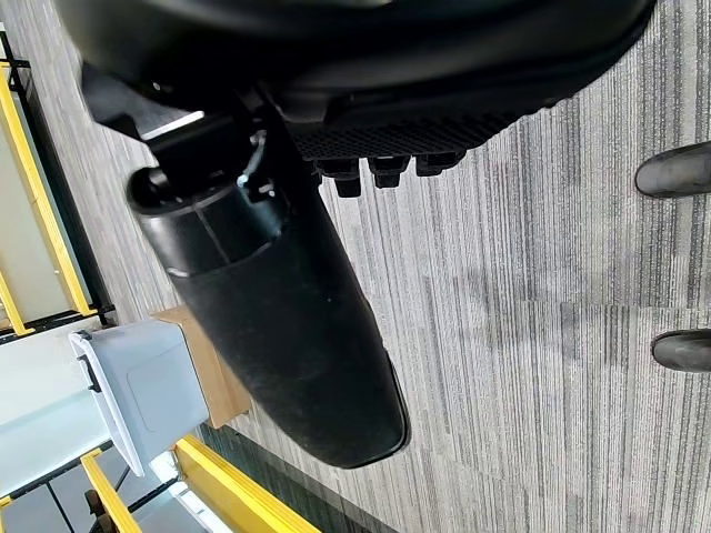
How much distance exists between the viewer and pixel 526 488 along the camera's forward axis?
742 mm

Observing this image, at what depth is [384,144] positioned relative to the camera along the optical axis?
0.071m

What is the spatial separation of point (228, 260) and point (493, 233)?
0.657 m

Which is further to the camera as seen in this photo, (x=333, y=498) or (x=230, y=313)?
(x=333, y=498)

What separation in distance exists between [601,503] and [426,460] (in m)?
0.396

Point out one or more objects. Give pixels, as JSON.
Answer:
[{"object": "box", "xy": [143, 389]}]

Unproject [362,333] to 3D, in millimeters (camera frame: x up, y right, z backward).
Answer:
(-14, 2, -84)

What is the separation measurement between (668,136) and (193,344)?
4.944 ft

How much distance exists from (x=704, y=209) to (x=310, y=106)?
63.4 cm

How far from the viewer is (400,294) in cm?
82.5

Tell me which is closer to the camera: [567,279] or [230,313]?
[230,313]

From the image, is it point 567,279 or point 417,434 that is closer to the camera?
point 567,279

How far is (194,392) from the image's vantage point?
137.9 cm

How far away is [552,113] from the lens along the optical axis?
0.540 metres

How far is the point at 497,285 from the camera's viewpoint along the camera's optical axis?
666 millimetres

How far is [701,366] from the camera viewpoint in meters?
0.499

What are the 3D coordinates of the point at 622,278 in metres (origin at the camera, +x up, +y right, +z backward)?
(-0.003, 0.429, -0.536)

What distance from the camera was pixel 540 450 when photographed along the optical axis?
2.294 ft
